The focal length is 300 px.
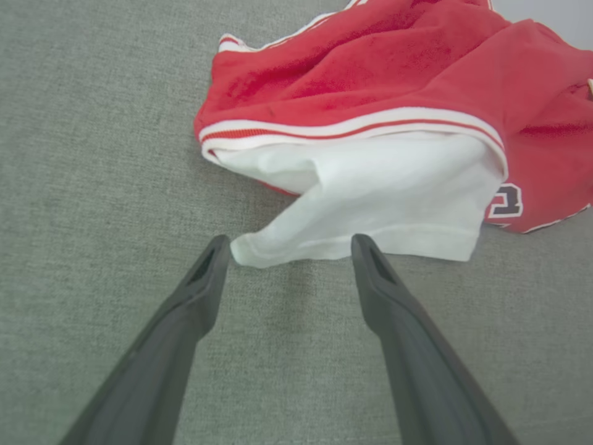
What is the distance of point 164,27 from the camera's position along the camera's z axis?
16.5 cm

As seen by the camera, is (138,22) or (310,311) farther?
(138,22)

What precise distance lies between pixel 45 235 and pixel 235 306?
0.266ft

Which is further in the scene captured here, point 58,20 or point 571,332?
point 571,332

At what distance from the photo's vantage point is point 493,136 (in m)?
0.144

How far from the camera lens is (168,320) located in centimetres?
7.1

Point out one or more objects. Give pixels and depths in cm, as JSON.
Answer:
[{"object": "white sleeve", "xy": [385, 198], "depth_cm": 12.8}]

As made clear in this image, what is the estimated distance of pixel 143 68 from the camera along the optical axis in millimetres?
150

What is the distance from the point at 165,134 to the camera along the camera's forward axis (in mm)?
141

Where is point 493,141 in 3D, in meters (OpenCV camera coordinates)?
(0.093, -0.038, 0.142)

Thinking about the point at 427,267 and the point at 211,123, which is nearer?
the point at 211,123

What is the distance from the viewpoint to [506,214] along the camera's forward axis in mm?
176

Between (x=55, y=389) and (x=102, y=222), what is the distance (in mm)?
66

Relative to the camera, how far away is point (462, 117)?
142mm

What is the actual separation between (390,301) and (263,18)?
198 millimetres

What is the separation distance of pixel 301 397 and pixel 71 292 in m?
0.104

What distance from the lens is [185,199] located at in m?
0.135

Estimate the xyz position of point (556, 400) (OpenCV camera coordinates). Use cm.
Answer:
(15.3, 10.4, 16.6)
